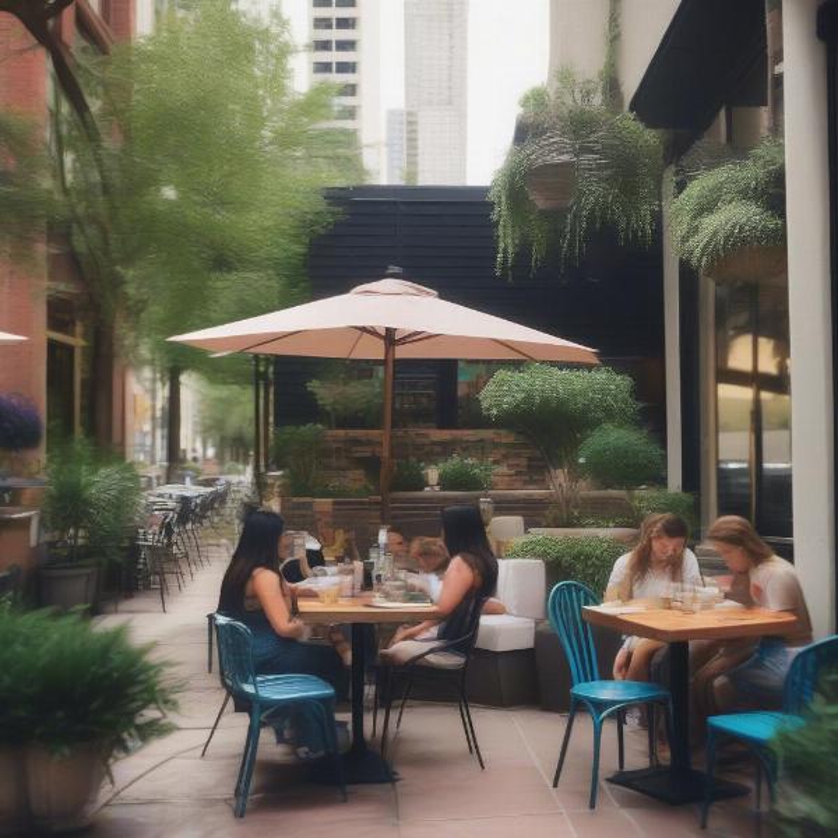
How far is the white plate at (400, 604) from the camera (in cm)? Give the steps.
Edge pixels: (367, 603), (432, 606)
Actual size ≈ 31.6 cm
Apparent size = √((432 − 367)² + (606 − 603)²) = 65 px
Focal length ≈ 1140 px
Depth = focal length × actual size / apparent size = 1140 × 31.6 / 65 = 554.2 cm
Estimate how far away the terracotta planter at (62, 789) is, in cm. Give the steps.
Edge pixels: (69, 749), (69, 831)
Actual size ≈ 30.5 cm
Apparent size = 831 − 749 = 82 px
Depth = focal length × actual size / apparent size = 1140 × 30.5 / 82 = 424.0 cm
